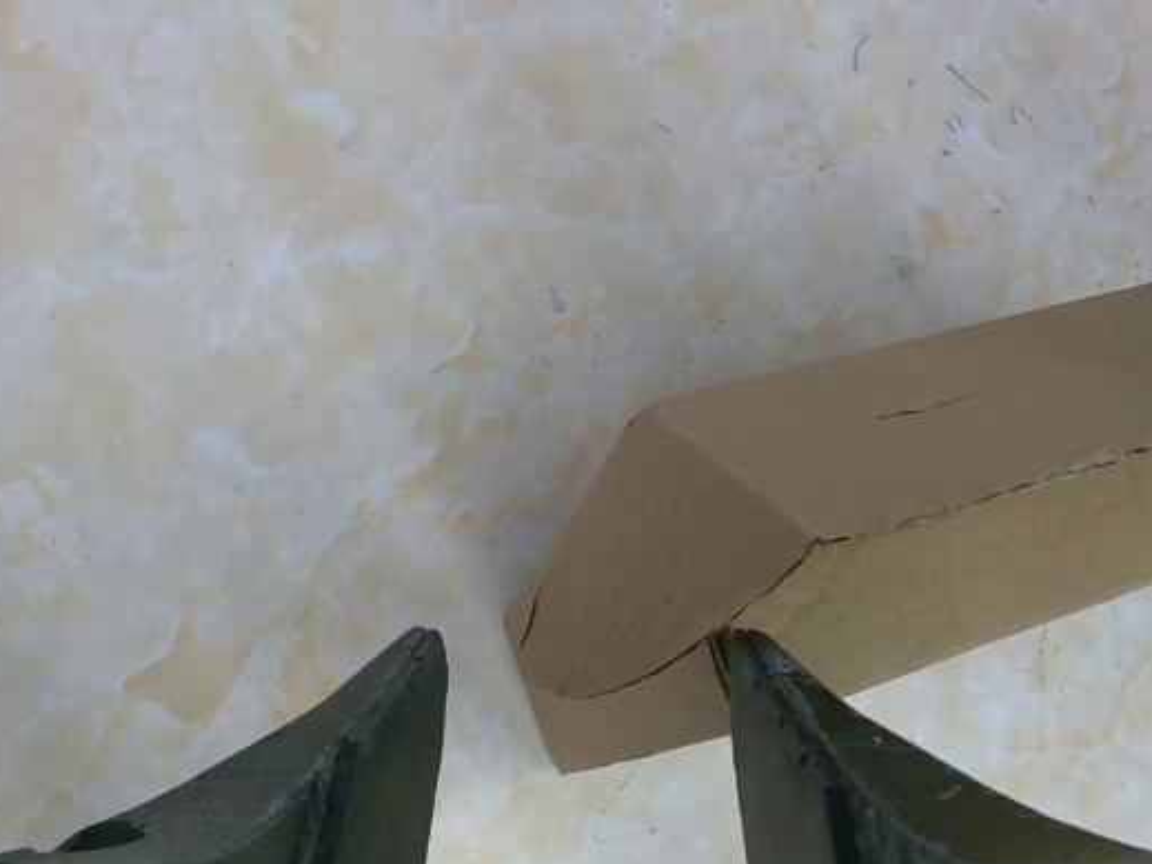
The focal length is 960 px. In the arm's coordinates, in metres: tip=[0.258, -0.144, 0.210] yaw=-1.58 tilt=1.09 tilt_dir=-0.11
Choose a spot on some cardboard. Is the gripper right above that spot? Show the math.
Cardboard: at (886, 500)
Going straight down, the gripper lands at: (475, 702)
Error right in the image ~ 0.049 m
Error up in the image ~ 0.026 m
Image right, in the arm's axes = (cos(yaw), sin(yaw)) = (cos(-1.58), sin(-1.58)) = (-0.009, -1.000)
Image up, in the arm's axes = (-sin(yaw), cos(yaw)) = (1.000, -0.009)
Move = error right * image right + error up * image up = 0.049 * (-0.009, -1.000) + 0.026 * (1.000, -0.009) = (0.026, -0.049) m
Goal = tip + move = (0.258, -0.144) + (0.026, -0.049) = (0.284, -0.193) m
Distance to move = sqrt(0.026**2 + (-0.049)**2) = 0.055 m
Lined up (within 0.02 m)? 0.055 >= 0.02, so no
